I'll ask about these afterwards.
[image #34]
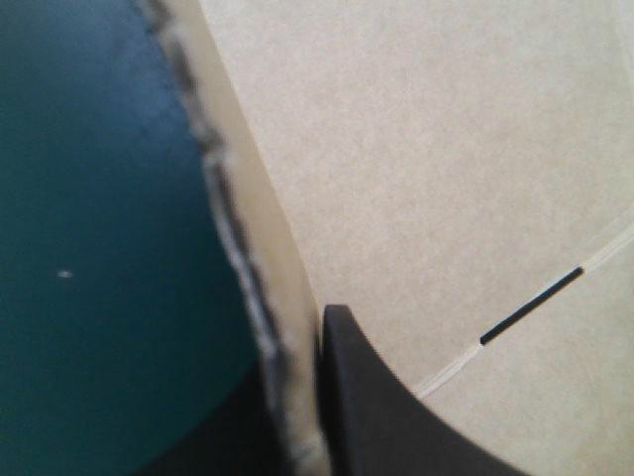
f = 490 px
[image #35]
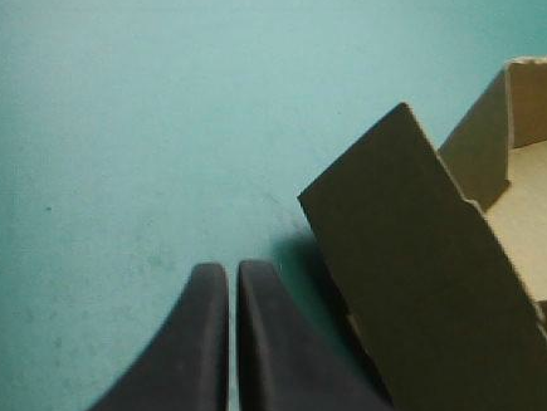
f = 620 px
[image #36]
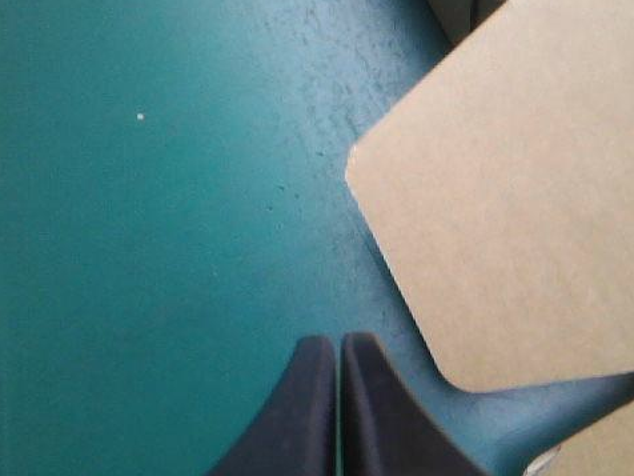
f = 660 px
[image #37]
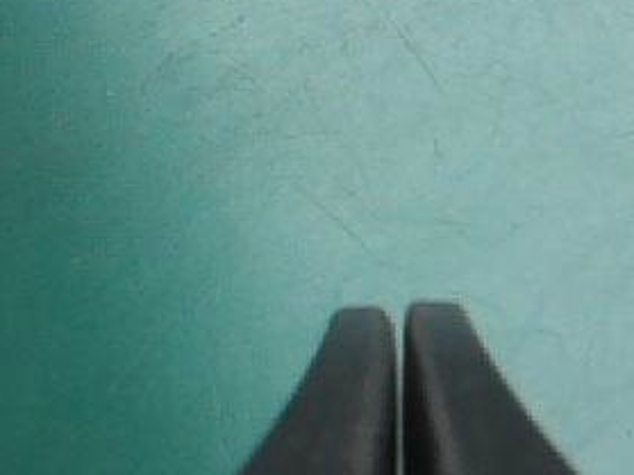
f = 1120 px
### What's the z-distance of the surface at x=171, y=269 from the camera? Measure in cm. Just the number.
29.6

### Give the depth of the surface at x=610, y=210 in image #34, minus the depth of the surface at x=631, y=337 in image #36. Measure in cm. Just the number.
-10.4

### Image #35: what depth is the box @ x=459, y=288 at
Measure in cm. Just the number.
29.9

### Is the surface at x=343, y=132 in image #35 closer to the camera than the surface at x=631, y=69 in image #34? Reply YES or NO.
NO.

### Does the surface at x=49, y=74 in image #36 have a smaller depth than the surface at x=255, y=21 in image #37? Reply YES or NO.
NO.

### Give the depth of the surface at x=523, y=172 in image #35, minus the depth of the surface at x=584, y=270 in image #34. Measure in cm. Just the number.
26.4

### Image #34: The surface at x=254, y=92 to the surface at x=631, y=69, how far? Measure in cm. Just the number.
16.8

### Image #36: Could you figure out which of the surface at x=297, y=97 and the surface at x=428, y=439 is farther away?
surface at x=297, y=97

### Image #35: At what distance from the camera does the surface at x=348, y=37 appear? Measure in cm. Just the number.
56.3

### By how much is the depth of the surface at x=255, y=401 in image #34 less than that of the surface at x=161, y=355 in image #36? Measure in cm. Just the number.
29.1

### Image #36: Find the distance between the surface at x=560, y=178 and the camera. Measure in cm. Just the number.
35.3

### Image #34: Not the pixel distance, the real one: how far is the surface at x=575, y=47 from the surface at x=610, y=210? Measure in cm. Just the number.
7.5

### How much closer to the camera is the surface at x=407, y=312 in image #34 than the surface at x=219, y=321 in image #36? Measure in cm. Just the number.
15.1

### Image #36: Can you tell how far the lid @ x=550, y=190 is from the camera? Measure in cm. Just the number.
35.2

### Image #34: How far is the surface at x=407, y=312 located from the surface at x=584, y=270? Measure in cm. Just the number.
8.5

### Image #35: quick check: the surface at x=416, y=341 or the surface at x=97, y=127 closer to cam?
surface at x=416, y=341

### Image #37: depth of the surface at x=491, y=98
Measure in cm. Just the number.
30.9

